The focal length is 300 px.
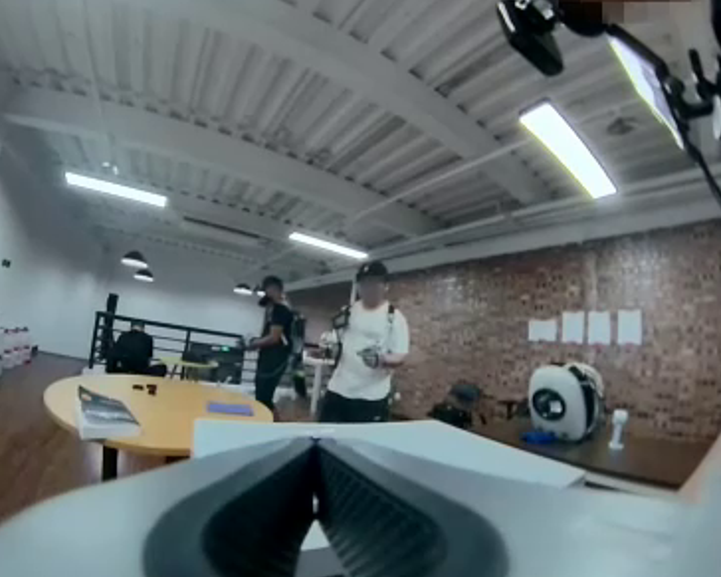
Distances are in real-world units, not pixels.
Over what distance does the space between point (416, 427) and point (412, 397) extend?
3.677 metres

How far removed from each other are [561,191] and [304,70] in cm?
280.9

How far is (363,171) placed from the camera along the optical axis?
3044mm

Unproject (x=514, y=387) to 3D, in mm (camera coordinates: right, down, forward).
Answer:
(1601, 1002, 2923)

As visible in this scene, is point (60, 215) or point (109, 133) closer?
point (109, 133)

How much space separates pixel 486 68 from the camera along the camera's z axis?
64.94 inches

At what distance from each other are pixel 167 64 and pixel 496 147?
8.561 ft

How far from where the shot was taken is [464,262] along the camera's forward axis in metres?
3.777

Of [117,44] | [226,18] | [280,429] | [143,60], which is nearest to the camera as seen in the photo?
[280,429]

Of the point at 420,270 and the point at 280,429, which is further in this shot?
the point at 420,270

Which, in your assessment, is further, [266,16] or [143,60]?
[143,60]

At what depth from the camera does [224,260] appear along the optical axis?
4546 millimetres

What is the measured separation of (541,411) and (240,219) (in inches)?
164.05

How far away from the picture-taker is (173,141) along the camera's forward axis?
214.0 cm

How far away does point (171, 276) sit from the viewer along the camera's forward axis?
4191mm

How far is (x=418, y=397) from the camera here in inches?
151.36

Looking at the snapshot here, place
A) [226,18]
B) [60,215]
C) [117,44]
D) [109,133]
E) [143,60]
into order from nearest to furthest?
1. [226,18]
2. [117,44]
3. [143,60]
4. [109,133]
5. [60,215]

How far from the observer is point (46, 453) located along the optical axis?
113.8 cm

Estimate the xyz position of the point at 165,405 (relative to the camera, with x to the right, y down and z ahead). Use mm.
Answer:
(-806, 502, 1040)

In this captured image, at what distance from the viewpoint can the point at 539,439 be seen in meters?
1.225

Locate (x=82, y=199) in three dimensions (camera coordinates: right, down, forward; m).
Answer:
(-4.129, -1.398, 3.238)

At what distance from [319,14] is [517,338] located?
10.607 ft

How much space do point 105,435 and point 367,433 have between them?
77.2cm
